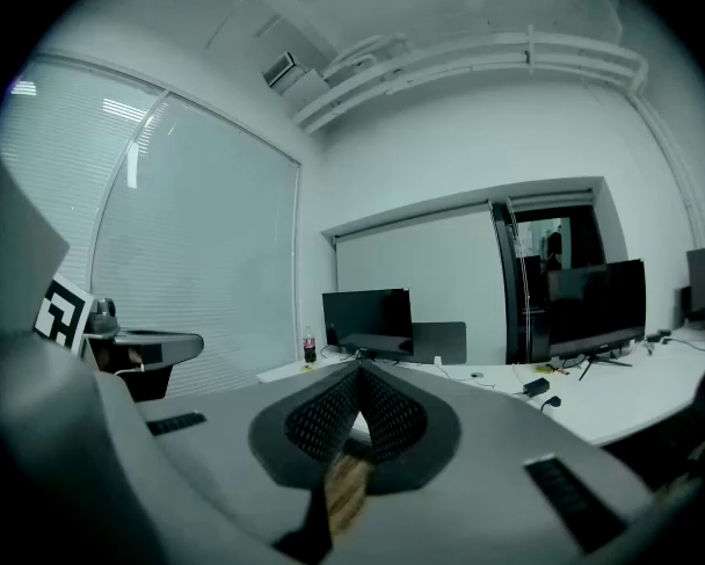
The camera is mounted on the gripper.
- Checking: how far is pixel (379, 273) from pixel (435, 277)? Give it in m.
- 0.431 metres
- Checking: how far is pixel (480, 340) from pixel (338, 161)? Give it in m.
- 1.948 metres
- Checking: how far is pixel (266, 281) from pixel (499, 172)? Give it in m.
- 1.668 metres
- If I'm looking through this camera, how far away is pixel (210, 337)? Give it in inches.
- 31.1 inches
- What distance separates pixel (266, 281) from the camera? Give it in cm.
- 112.8 centimetres
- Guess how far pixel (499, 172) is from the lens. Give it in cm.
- 77.2 centimetres
